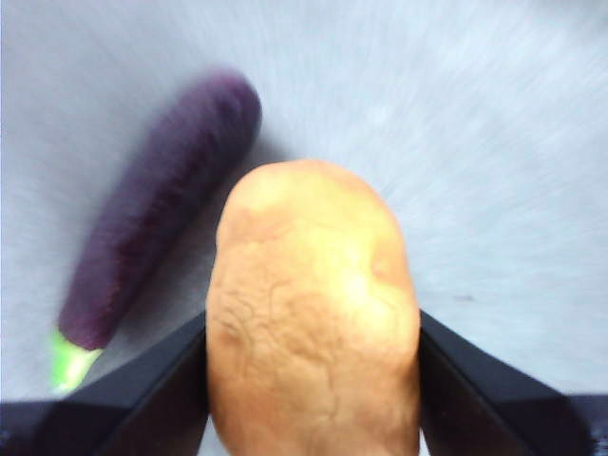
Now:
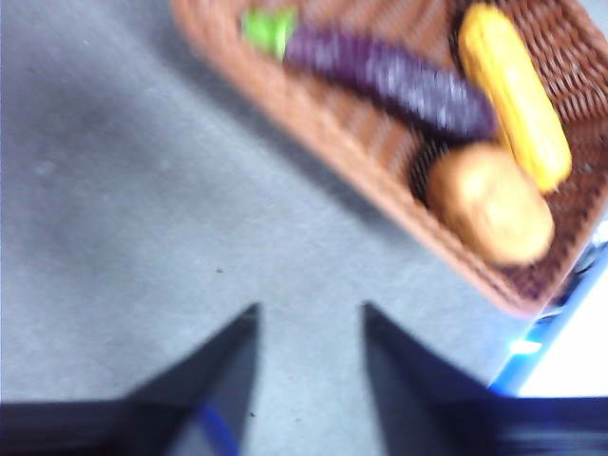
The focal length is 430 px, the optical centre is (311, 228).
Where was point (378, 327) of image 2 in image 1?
on the gripper
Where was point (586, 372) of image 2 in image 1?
out of view
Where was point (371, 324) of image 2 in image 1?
on the gripper
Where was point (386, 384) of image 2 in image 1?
on the gripper
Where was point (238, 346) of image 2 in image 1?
on the gripper
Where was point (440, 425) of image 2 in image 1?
on the gripper
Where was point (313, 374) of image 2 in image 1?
out of view
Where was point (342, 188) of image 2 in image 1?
out of view
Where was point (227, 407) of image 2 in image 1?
on the gripper
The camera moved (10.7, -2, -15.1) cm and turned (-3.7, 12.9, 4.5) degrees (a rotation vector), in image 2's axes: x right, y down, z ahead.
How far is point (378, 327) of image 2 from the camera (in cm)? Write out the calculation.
Match in image 1: it moves with the camera, so can't triangulate
Depth by eye ≈ 10.2 cm
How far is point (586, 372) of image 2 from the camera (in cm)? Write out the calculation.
Match in image 1: out of view, so can't triangulate
Depth by eye ≈ 41.9 cm
